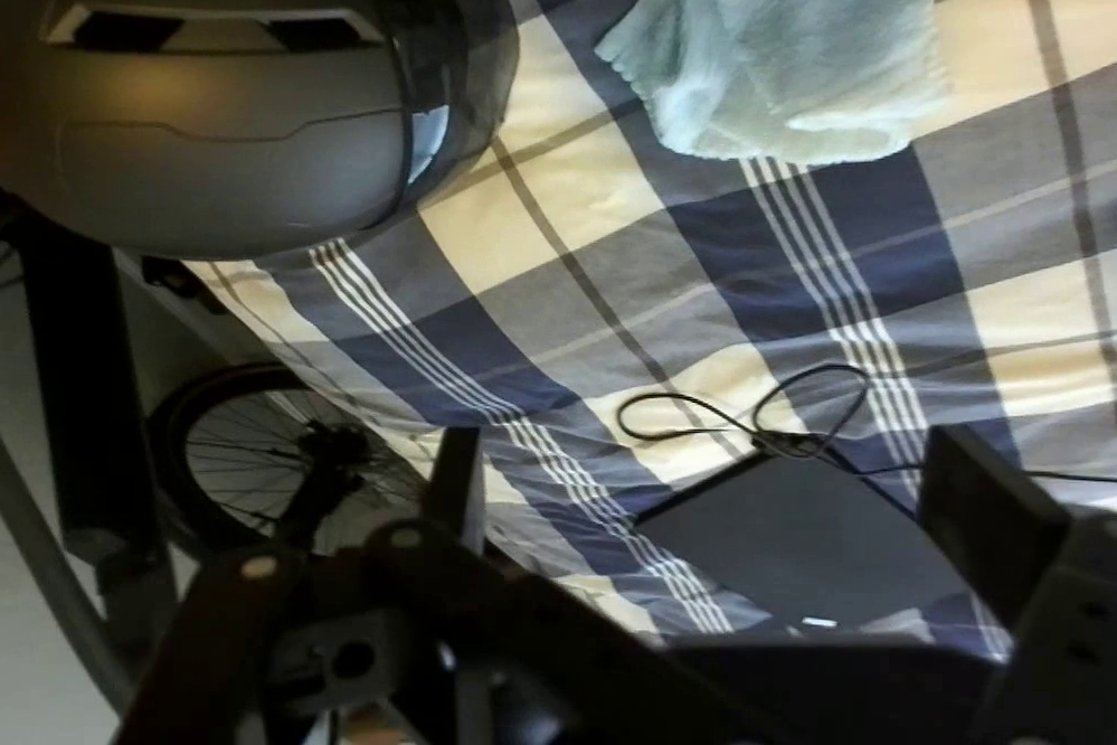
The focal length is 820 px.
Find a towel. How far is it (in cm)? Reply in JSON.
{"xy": [775, 49], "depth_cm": 44.4}
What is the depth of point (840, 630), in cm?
100.5
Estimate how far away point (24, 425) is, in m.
1.068
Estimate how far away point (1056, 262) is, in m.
0.567
